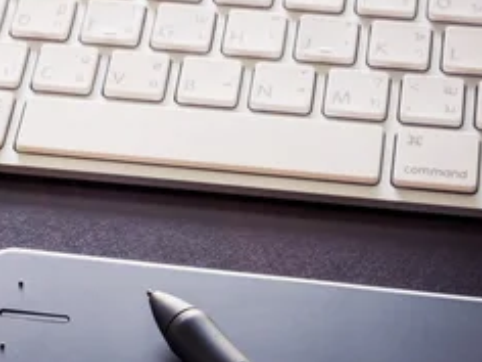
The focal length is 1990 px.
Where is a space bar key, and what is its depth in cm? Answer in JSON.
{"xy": [201, 140], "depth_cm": 50.9}
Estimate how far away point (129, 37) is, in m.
0.529
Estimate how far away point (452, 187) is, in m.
0.493
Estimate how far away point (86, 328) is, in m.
0.484
